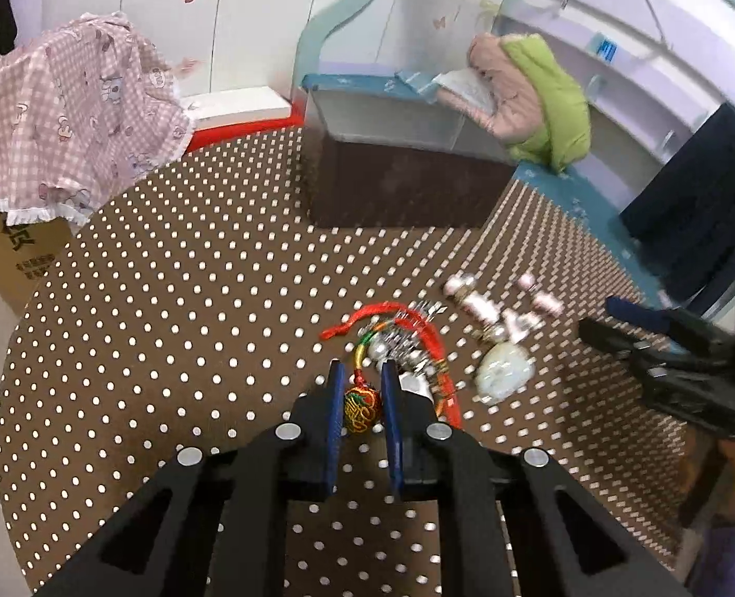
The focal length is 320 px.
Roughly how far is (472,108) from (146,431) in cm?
144.5

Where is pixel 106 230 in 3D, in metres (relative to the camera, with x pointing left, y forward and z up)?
(0.181, 0.163, 0.046)

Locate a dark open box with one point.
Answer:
(403, 184)

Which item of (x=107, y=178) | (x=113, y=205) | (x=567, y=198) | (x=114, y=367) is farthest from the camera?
(x=567, y=198)

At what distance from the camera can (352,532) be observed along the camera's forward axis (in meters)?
0.108

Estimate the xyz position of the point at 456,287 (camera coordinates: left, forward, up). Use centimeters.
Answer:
(-5.4, 19.1, 0.7)

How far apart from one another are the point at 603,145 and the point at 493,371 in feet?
5.551

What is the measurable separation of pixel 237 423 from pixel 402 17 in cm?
173.3

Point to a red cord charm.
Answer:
(429, 335)

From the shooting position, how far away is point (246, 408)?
5.12 inches

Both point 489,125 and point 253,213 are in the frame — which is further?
point 489,125

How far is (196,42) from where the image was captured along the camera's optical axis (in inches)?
31.86

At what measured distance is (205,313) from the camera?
0.152 m

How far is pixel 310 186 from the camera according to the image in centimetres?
20.5

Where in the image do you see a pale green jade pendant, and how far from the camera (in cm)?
(502, 371), 16.4 cm

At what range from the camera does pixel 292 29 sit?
964mm

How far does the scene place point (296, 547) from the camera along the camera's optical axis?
98 mm

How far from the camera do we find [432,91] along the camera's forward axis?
1.267 metres

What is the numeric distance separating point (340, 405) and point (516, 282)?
180 millimetres

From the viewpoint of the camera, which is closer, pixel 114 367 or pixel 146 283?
pixel 114 367
